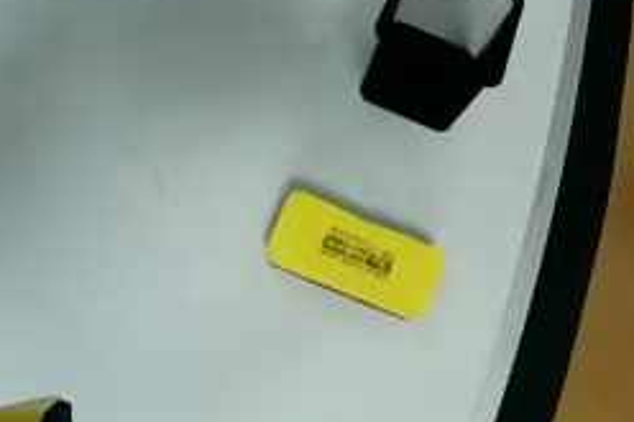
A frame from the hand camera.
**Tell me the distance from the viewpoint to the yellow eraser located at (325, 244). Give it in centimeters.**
33 centimeters

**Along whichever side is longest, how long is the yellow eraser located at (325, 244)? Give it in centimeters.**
11 centimeters

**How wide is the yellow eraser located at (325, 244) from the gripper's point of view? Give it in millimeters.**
48 millimeters

